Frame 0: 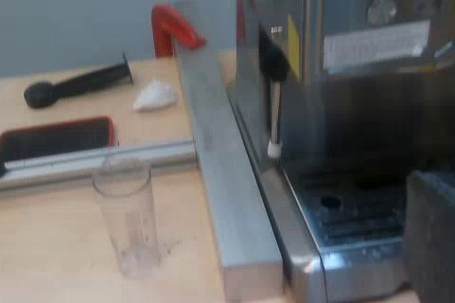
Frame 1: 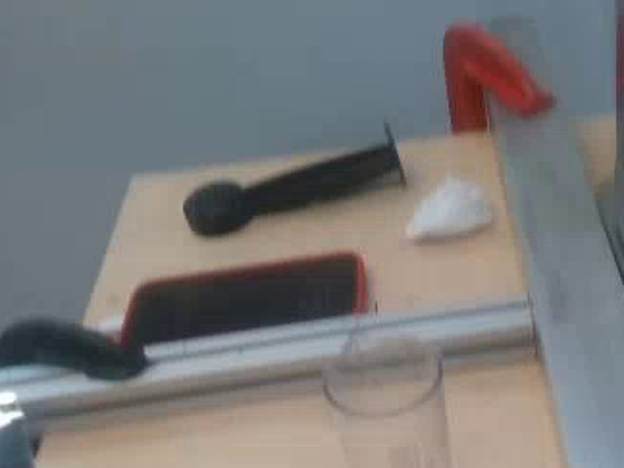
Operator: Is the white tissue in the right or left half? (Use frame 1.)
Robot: right
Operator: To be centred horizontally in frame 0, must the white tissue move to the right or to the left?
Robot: right
